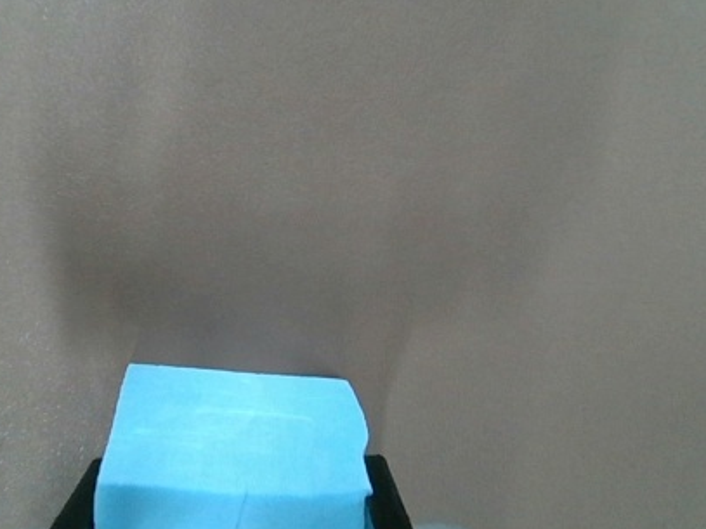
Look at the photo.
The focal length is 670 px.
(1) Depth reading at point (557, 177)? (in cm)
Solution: Approx. 19.1 cm.
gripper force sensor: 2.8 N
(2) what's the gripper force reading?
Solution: The gripper force reads 2.8 N.
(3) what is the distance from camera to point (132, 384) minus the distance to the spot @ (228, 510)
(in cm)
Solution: Approx. 3.5 cm.
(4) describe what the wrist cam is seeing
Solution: A plain grey-brown surface with soft shadows, and a bright blue piece flanked by black parts at the bottom edge.
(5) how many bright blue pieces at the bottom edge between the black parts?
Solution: There is one bright blue piece there.
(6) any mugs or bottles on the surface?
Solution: No, none in view.
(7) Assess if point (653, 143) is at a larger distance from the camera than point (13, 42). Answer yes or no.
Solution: Yes.
